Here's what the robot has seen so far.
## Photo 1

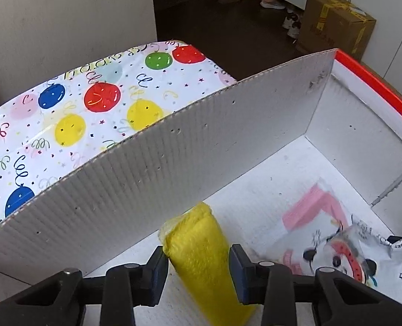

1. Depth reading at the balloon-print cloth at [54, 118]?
about 28.7 cm
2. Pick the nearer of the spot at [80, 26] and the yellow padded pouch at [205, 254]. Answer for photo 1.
the yellow padded pouch at [205, 254]
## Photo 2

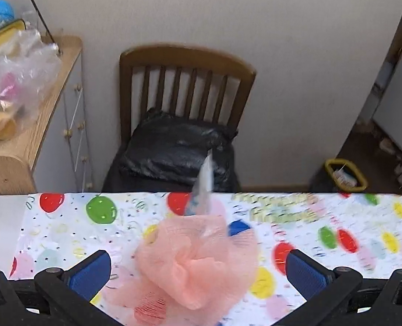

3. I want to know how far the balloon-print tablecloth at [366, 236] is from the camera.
about 41.1 cm
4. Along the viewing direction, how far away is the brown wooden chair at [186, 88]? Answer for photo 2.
about 98.8 cm
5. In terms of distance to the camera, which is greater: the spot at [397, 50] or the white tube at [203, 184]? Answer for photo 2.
the spot at [397, 50]
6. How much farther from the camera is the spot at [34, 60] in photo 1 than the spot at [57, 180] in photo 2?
34.6 cm
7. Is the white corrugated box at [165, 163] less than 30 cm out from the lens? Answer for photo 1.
yes
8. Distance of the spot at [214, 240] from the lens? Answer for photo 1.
about 15.1 cm
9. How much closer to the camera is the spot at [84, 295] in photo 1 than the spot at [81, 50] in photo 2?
68.6 cm
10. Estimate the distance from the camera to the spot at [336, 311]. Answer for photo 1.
about 6.3 cm
